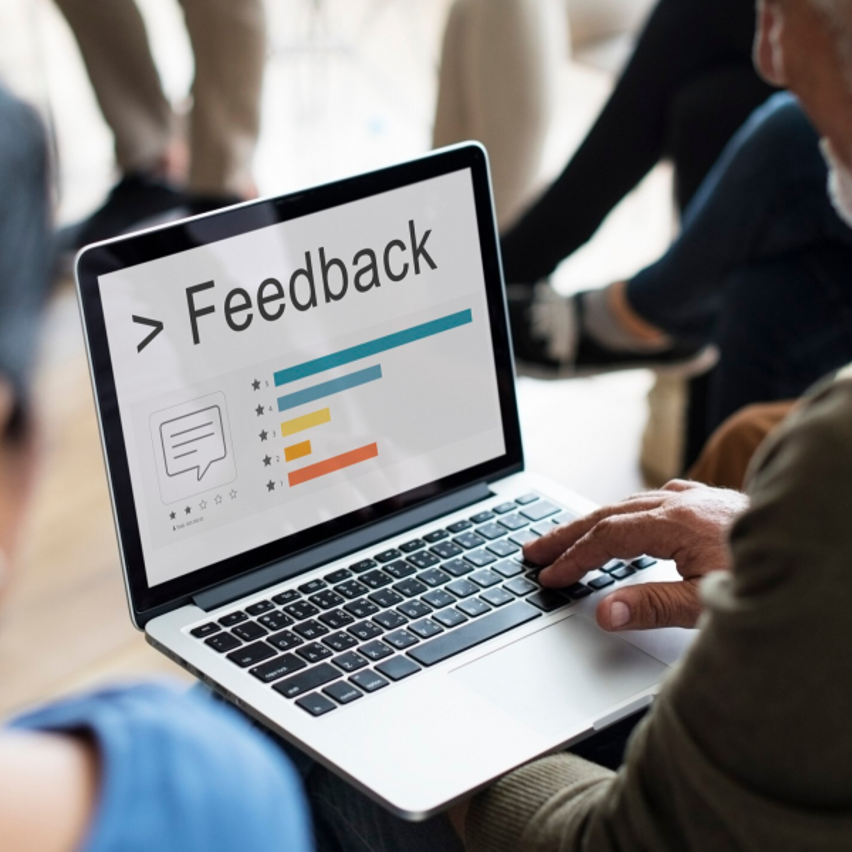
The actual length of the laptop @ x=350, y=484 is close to 35.1 cm.
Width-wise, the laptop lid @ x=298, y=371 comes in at 26.5 cm.
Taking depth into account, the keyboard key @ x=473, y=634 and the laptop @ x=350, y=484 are 12.8 cm apart.
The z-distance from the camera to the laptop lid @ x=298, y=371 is 103.7 cm.
